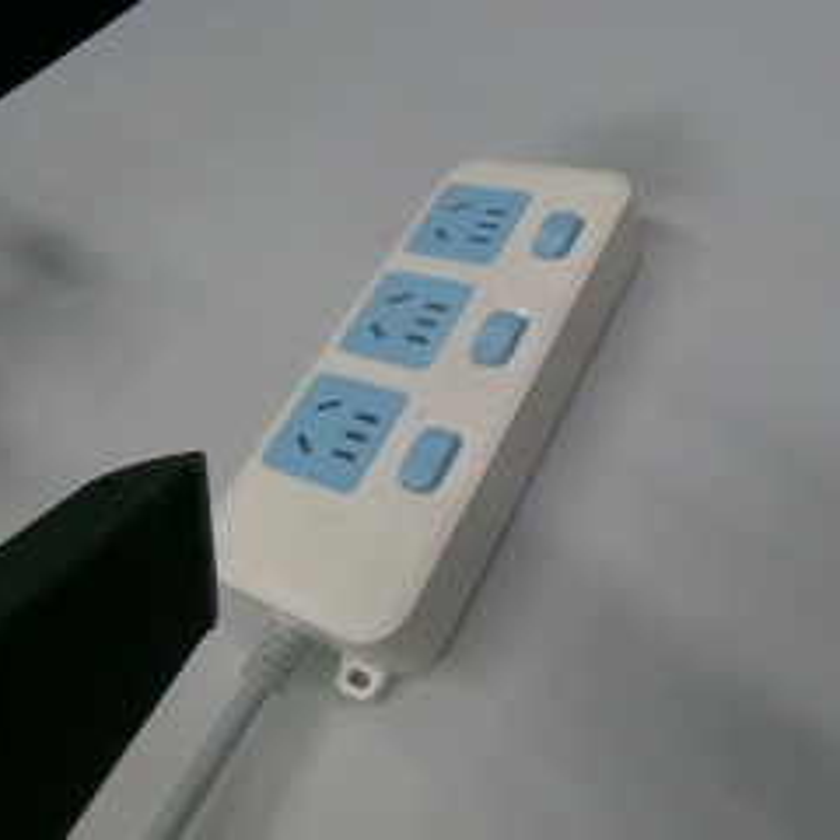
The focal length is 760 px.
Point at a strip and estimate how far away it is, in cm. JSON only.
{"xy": [435, 393], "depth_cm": 21.4}
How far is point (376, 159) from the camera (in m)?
0.34
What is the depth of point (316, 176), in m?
0.34
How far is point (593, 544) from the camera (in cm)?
20.9
